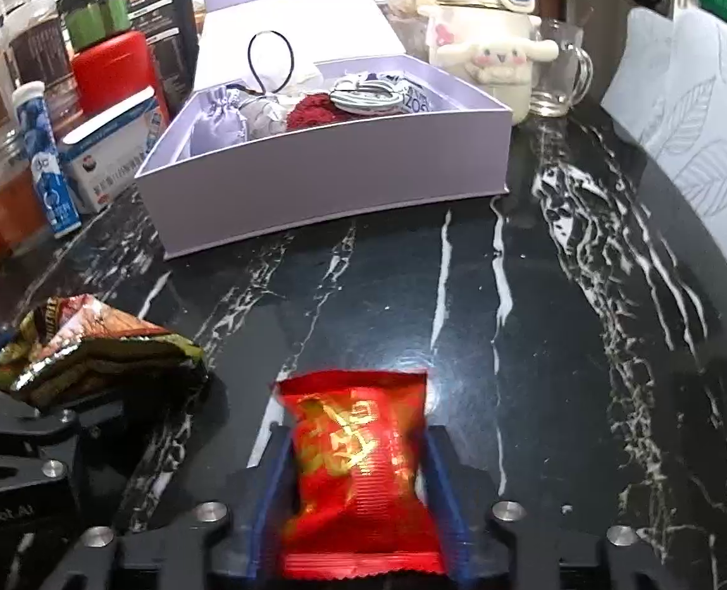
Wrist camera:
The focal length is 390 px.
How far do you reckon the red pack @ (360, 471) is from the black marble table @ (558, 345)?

10.6 centimeters.

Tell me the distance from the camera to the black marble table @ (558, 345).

15.0 centimeters.

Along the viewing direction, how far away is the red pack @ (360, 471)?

9.0 centimeters.

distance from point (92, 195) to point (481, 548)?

37.6 centimeters.

